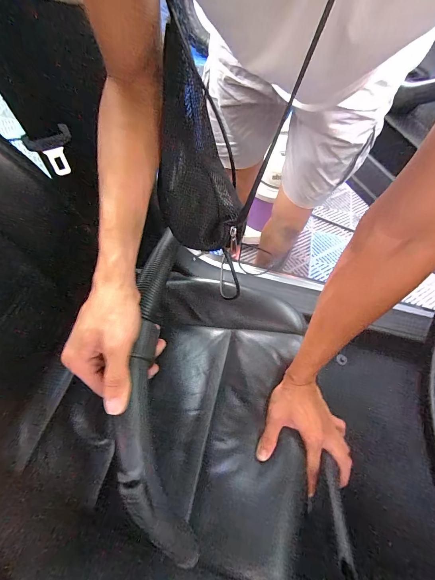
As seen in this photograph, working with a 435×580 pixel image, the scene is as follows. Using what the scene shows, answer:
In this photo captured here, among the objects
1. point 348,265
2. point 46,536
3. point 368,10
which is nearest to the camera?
point 368,10

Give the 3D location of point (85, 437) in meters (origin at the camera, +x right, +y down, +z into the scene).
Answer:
(-0.224, 0.250, 0.476)

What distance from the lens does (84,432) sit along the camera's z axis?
481 millimetres

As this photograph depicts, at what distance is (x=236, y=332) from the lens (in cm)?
51.6

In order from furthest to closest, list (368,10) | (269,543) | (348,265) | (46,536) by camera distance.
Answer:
(46,536)
(269,543)
(348,265)
(368,10)

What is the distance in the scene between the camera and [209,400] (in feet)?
1.52

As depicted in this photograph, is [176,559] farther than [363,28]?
Yes

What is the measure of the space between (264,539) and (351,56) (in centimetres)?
49.7

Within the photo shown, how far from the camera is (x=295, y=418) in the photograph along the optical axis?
1.304ft

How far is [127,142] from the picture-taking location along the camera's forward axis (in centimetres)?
31.1

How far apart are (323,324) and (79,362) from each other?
0.894ft

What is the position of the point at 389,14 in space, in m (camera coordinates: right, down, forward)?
(0.105, -0.168, 0.172)

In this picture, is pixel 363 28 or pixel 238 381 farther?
pixel 238 381

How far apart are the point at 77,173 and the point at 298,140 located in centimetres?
43.2

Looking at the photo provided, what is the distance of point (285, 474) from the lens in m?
0.38

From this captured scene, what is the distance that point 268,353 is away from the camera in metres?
0.48

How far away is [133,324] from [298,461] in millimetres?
303

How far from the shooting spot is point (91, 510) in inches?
16.19

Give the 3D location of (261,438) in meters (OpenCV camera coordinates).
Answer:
(0.063, 0.214, 0.405)

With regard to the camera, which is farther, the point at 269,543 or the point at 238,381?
the point at 238,381

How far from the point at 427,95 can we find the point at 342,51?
0.71 metres

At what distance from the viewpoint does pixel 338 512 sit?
0.34m

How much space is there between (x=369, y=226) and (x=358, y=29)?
150 mm
